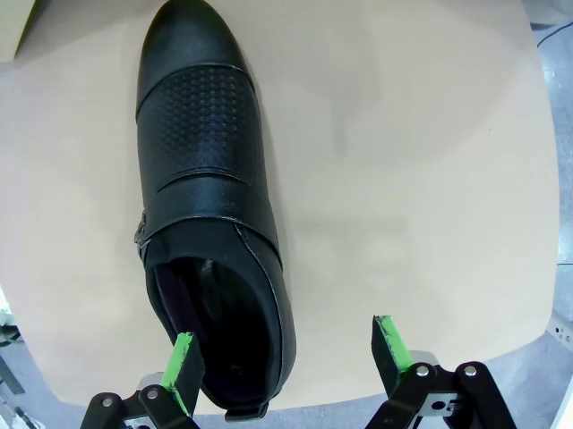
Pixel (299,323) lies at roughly 25.9 cm from the camera.
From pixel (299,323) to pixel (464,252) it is 14.2 cm.
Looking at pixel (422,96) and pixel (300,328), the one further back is pixel (300,328).
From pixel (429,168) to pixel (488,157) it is 4.6 cm.
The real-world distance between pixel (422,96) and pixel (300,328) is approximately 20.1 cm.
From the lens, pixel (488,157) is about 19.4 cm away.
